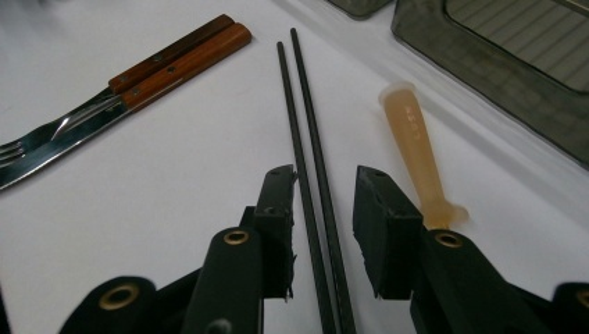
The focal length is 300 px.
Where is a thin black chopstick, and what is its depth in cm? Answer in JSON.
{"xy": [324, 299], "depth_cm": 13.2}
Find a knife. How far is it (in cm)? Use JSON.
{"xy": [203, 48], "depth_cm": 20.8}
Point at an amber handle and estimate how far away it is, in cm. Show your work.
Pixel: (134, 75)
Opposite edges: (111, 89), (230, 17)
Apparent size = √((230 - 111)² + (89 - 17)²) = 139 px
Physical size ≈ 9.6 cm
Depth = focal length · physical size / apparent size = 300 · 9.6 / 139 = 20.7 cm
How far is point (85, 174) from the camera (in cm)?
17.9
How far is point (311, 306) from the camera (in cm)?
13.3
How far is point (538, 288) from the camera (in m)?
0.127
